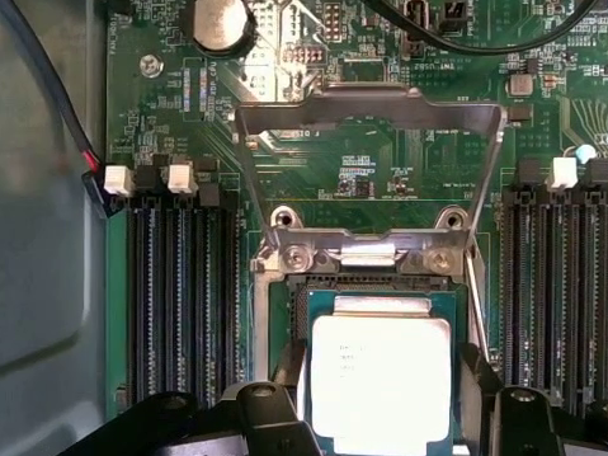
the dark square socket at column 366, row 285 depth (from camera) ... 161 millimeters.
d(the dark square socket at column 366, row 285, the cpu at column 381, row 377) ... 32 millimeters.
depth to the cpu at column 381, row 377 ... 141 millimeters.
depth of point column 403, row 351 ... 140 millimeters.
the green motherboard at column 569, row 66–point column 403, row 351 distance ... 106 millimeters.
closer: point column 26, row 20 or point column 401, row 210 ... Point column 26, row 20.
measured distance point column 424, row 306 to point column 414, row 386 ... 23 millimeters.
